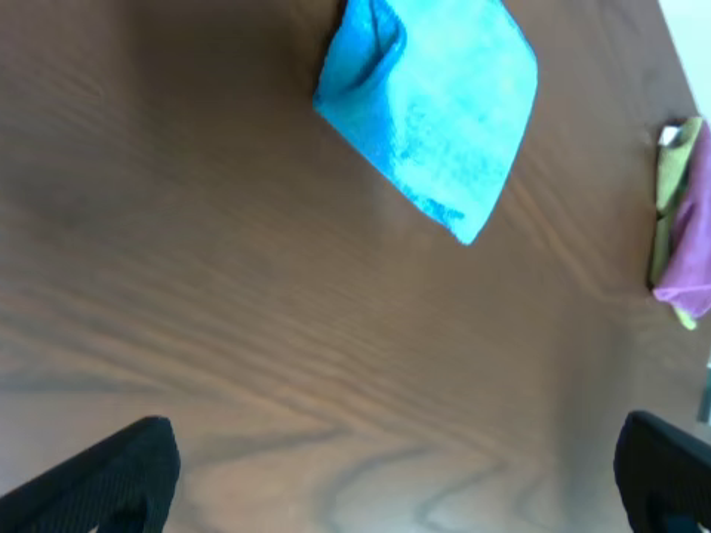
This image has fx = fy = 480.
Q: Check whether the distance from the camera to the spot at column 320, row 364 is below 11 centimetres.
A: No
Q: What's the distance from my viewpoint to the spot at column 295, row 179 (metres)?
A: 0.243 metres
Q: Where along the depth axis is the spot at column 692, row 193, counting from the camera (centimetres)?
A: 53.6 centimetres
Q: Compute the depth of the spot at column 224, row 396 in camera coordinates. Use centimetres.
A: 23.1 centimetres
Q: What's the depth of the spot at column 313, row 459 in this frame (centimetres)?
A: 27.0 centimetres
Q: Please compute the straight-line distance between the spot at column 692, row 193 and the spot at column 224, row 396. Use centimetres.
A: 56.9 centimetres
